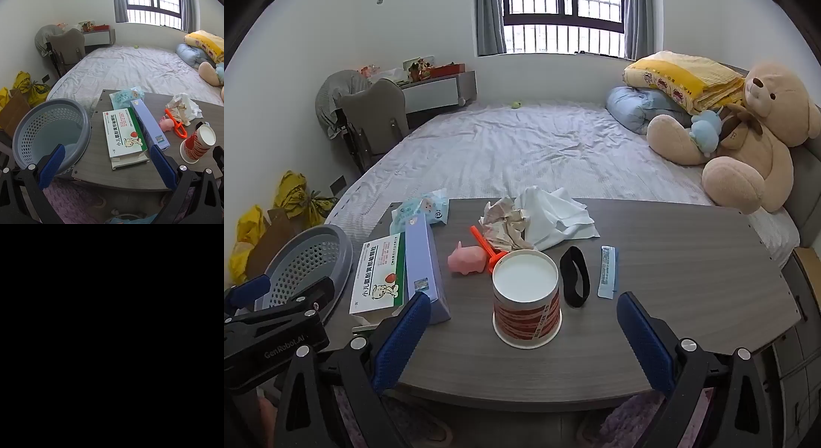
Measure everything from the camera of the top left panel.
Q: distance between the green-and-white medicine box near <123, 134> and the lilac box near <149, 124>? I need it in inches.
about 2.5 in
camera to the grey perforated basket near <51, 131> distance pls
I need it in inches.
about 15.3 in
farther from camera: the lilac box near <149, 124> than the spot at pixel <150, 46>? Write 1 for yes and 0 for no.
0
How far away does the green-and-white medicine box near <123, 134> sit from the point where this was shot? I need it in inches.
about 8.9 in
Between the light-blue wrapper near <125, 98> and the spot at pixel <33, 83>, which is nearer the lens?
the light-blue wrapper near <125, 98>
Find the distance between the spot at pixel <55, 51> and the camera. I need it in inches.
about 43.7 in
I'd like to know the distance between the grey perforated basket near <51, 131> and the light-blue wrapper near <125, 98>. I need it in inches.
about 13.0 in
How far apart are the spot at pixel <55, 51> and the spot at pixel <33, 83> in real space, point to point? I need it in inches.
about 20.6 in
